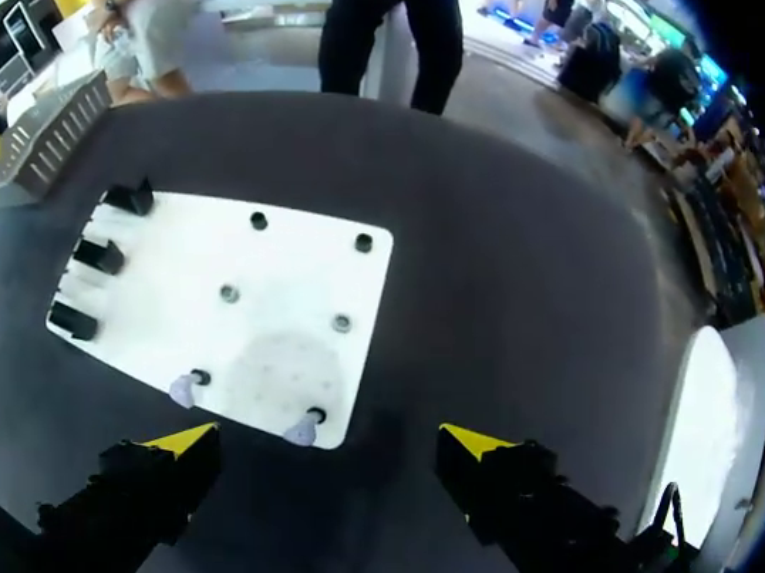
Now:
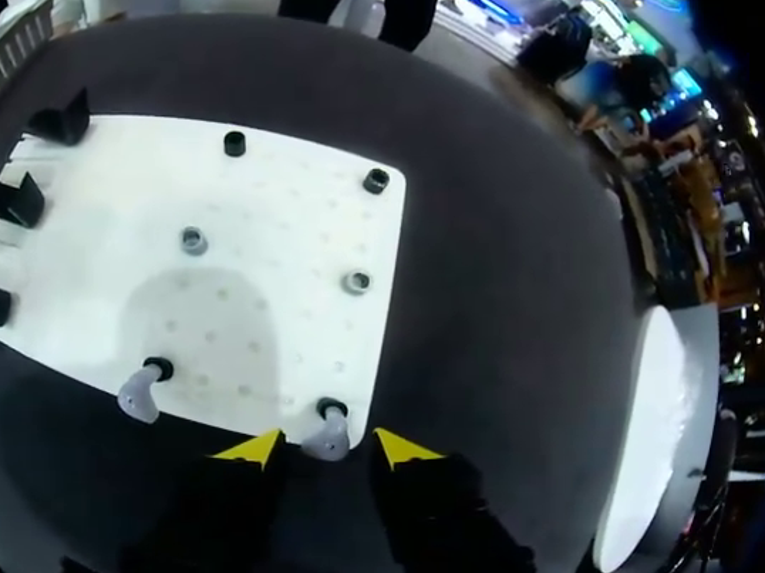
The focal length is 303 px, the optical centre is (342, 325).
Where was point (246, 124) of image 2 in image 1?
[269, 202]
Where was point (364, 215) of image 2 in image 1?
[353, 270]
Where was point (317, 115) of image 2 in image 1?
[324, 189]
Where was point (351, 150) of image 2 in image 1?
[350, 217]
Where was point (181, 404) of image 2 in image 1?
[215, 404]
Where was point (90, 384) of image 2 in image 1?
[151, 385]
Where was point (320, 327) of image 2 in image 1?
[314, 356]
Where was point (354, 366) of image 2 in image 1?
[336, 384]
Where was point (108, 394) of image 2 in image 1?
[164, 392]
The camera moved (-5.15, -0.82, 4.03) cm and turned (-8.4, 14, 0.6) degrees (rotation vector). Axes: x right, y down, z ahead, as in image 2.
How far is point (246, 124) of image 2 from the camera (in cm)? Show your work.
In image 1: (269, 202)
Lens distortion: too large to triangulate
Depth ≈ 14.2 cm
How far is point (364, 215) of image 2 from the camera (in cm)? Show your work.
In image 1: (353, 270)
Lens distortion: small
With the camera's turn undone = (353, 270) rotated by (8.4, -14, -0.6) degrees = (276, 221)
Shift in x = 276 - 364 = -88 px
Pixels from centre = 276 - 342 = -66 px
Depth = (focal length * move right - pixels from centre * move ahead) / shift = (303 * (-5.15) - (-66) * 4.03) / (-88) = (-1560.45 - (-265.98)) / (-88) = -1294.47 / (-88) = 14.7 cm
